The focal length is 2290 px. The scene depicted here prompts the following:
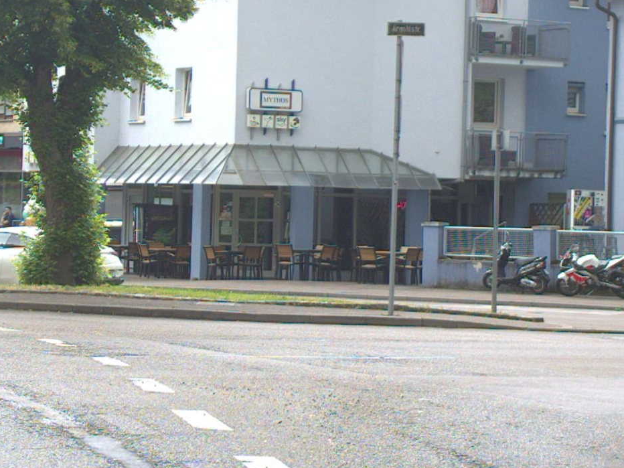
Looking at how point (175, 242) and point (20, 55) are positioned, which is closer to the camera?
point (20, 55)

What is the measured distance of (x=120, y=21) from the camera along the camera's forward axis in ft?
128

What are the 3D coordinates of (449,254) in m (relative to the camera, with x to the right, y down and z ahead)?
(3.15, 0.48, 52.63)

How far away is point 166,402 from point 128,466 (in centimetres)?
440

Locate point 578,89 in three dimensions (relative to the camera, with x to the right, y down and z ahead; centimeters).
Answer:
(707, -381, 6132)

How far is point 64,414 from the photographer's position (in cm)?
1637

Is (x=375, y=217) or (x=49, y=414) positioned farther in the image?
(x=375, y=217)

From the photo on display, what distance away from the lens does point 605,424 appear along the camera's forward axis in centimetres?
1736

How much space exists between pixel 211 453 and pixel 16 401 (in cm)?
375

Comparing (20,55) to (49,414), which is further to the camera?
(20,55)

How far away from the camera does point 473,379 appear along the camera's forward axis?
70.7ft

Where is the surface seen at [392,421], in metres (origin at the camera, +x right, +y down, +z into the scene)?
(0.59, 1.35, 16.74)

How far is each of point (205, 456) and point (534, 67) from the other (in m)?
47.2

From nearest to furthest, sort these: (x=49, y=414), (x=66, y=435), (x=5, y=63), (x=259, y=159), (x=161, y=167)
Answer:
(x=66, y=435) → (x=49, y=414) → (x=5, y=63) → (x=259, y=159) → (x=161, y=167)

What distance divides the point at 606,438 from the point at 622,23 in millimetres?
46682

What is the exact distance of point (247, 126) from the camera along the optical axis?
56846 mm

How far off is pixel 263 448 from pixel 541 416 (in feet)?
13.2

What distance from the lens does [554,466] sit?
14179 millimetres

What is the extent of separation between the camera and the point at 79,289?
3677cm

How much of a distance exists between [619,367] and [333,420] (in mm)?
8996

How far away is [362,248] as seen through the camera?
58345 millimetres

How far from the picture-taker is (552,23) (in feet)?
200

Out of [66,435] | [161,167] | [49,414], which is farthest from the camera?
[161,167]
